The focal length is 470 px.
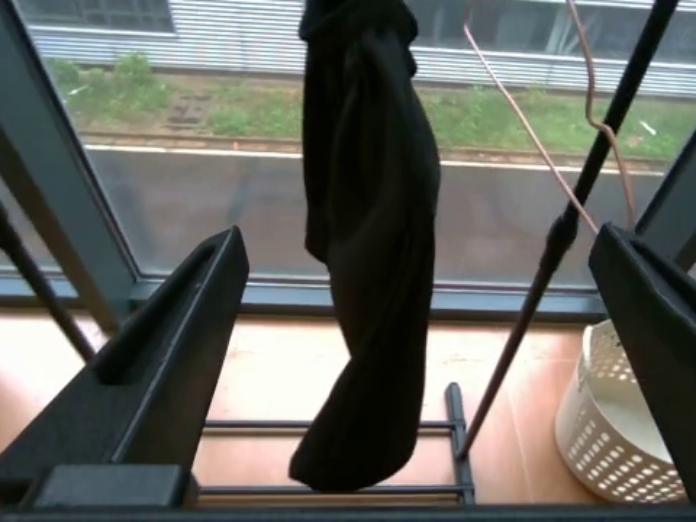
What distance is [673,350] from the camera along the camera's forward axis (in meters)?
0.159

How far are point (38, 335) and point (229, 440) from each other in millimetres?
727

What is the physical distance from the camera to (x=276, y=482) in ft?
3.878

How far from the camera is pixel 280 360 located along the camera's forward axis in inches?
55.46

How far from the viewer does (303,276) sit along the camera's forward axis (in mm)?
1591

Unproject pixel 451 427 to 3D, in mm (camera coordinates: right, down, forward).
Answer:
(273, 436, 1224)

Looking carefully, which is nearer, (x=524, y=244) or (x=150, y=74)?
(x=150, y=74)

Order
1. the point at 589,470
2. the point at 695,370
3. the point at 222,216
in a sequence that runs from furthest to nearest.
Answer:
the point at 222,216, the point at 589,470, the point at 695,370

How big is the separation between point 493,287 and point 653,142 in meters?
0.640

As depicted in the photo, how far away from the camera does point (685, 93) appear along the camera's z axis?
1.096 meters

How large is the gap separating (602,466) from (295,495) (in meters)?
0.722

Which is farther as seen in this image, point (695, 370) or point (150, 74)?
point (150, 74)

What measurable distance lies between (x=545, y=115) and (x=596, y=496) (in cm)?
96.9

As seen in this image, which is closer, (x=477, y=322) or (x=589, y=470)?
(x=589, y=470)

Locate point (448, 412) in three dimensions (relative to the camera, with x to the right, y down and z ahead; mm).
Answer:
(275, 411, 1268)

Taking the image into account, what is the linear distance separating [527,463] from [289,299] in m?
0.829

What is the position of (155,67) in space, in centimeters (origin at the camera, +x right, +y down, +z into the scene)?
(-43.2, -43.9, 110.8)

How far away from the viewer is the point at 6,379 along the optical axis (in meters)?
1.411

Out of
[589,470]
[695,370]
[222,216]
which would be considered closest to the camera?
[695,370]

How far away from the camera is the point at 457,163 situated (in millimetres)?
1323

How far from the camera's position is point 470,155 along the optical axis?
130.3cm

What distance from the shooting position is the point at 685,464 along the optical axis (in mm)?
147

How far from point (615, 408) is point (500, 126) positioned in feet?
2.636
